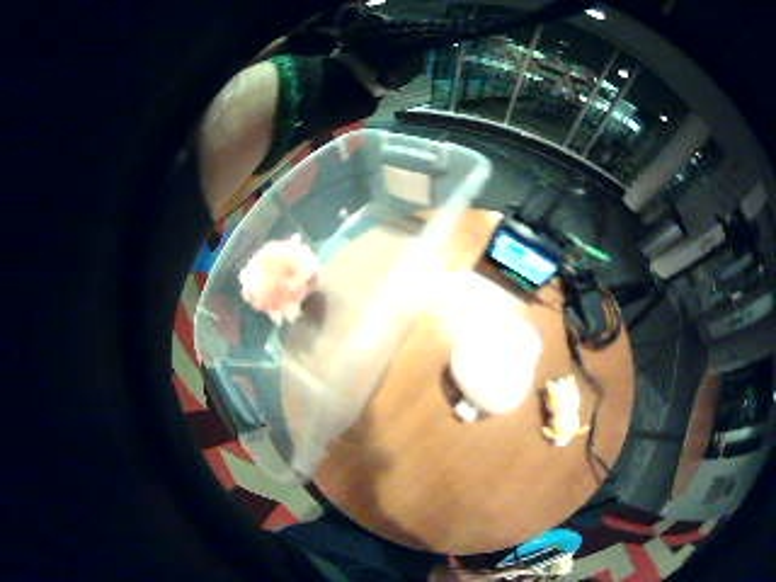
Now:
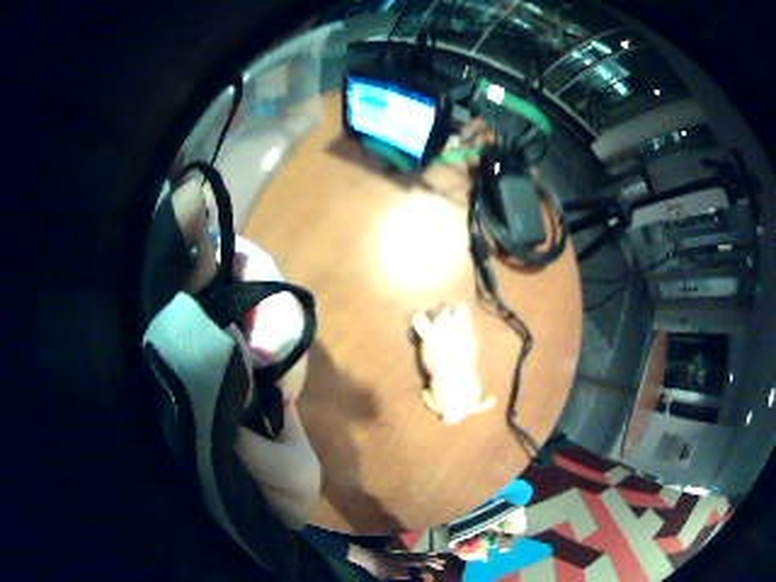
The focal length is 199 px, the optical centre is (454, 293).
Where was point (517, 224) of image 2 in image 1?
[592, 322]
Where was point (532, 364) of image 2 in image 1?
[602, 417]
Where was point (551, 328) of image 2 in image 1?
[613, 391]
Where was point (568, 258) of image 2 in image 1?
[622, 336]
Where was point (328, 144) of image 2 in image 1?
[474, 265]
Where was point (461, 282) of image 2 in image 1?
[564, 361]
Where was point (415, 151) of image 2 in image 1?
[537, 281]
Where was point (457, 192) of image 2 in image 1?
[555, 304]
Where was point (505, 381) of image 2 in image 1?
[586, 422]
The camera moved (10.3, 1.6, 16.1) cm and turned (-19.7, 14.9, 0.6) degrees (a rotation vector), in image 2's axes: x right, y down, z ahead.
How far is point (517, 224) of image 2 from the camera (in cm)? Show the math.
Match in image 1: (592, 322)
Lens distortion: too large to triangulate
Depth ≈ 23.1 cm
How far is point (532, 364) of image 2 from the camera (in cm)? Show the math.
Match in image 1: (602, 417)
Lens distortion: too large to triangulate
Depth ≈ 25.9 cm
